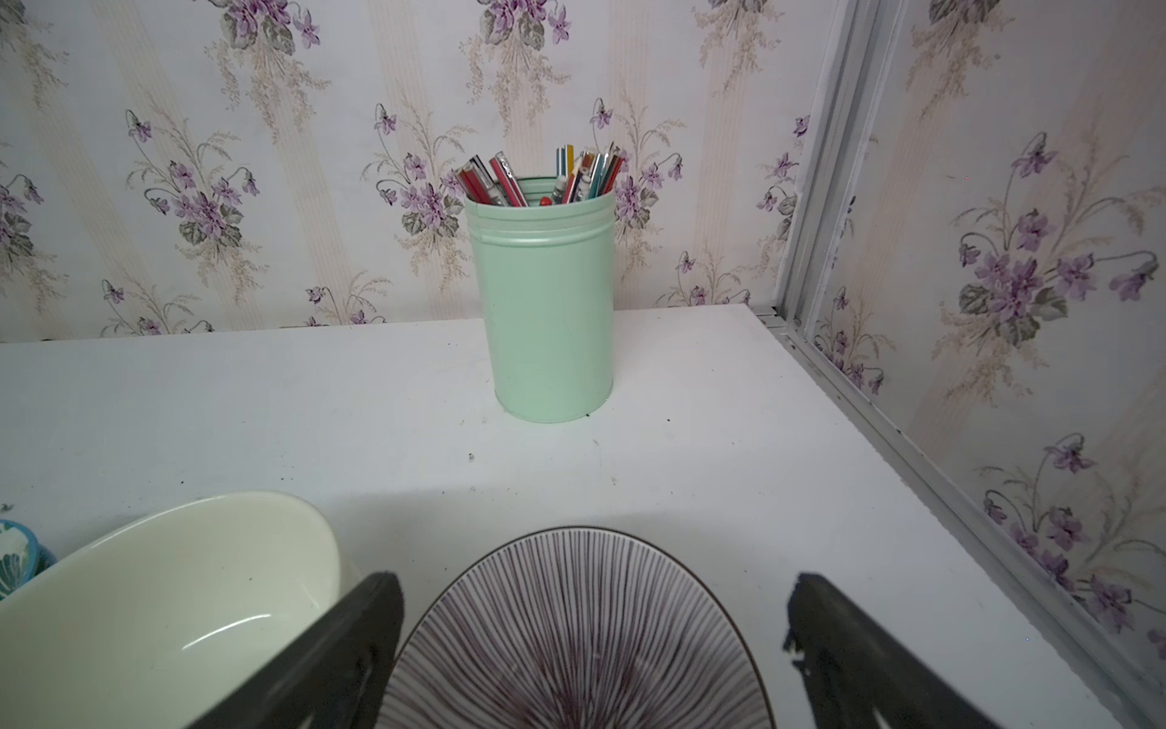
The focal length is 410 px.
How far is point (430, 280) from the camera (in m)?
0.48
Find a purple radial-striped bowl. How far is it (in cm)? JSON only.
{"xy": [582, 630], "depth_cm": 16.5}
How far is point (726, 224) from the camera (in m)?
0.48
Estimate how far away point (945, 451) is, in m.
0.35
